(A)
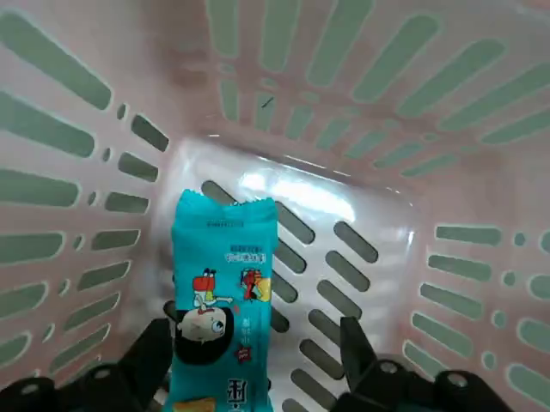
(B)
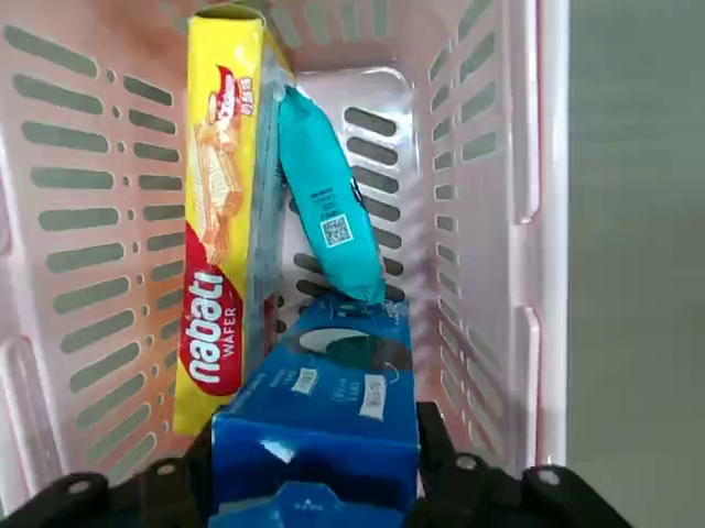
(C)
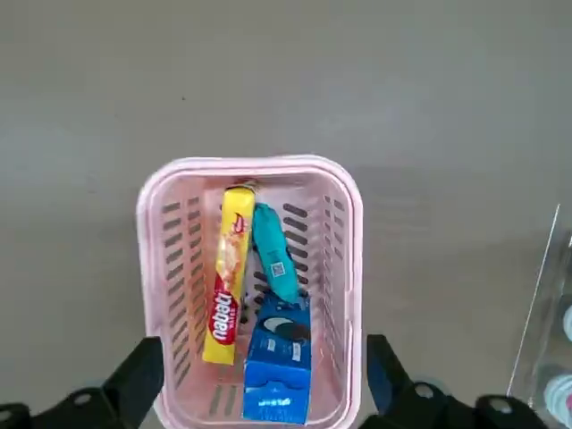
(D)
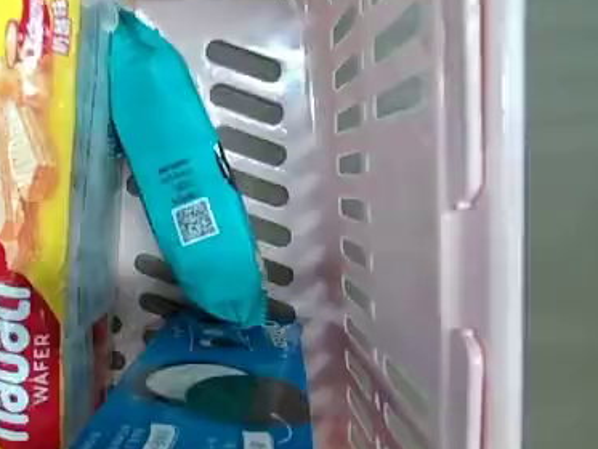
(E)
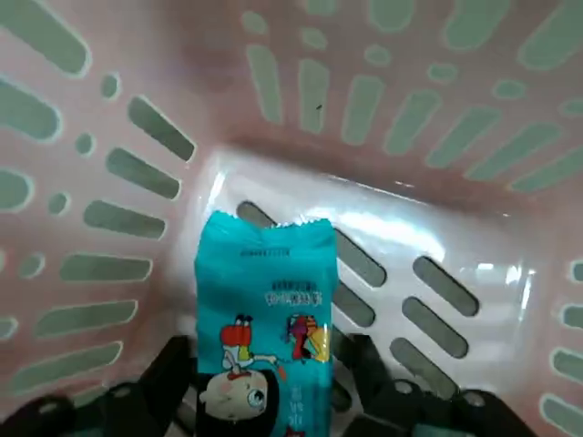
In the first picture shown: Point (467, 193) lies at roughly 157 millimetres from the camera.
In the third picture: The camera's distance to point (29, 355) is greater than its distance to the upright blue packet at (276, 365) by 190 millimetres.
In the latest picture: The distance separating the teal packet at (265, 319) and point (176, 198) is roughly 63 millimetres.
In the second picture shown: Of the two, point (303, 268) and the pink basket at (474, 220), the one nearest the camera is the pink basket at (474, 220).
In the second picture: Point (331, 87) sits 269 millimetres from the camera.
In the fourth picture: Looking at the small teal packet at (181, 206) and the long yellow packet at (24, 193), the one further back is the small teal packet.
